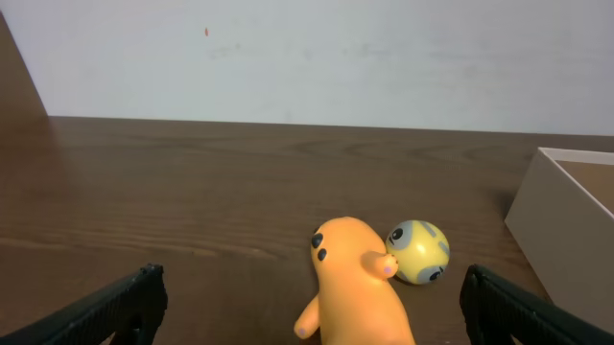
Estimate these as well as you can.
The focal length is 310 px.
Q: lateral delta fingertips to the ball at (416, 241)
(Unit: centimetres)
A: 9.4 cm right
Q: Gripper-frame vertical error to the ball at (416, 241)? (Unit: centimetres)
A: 10.1 cm down
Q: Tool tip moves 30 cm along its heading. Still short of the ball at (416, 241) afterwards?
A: no
